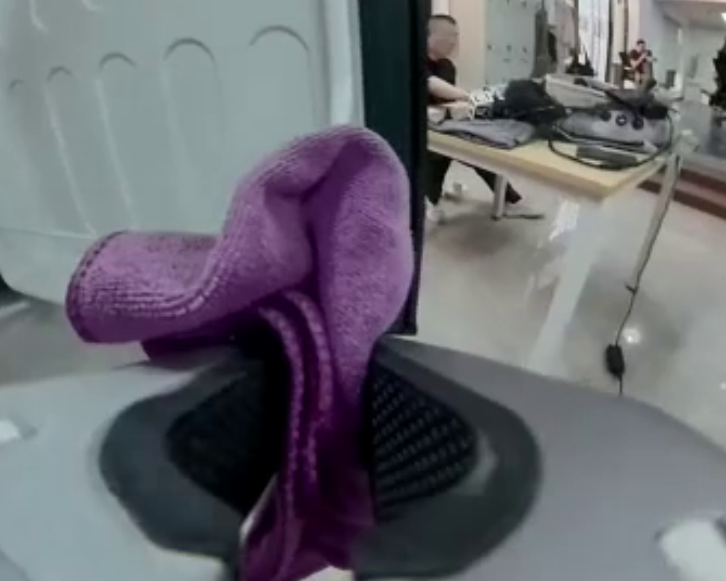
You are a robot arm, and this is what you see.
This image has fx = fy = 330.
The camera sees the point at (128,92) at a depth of 0.14 m.
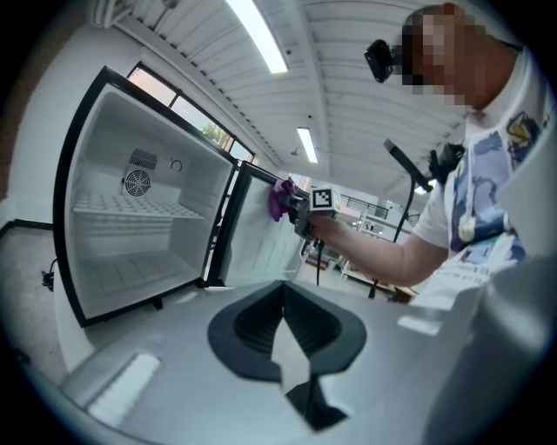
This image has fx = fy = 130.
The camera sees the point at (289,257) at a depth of 0.55 m.
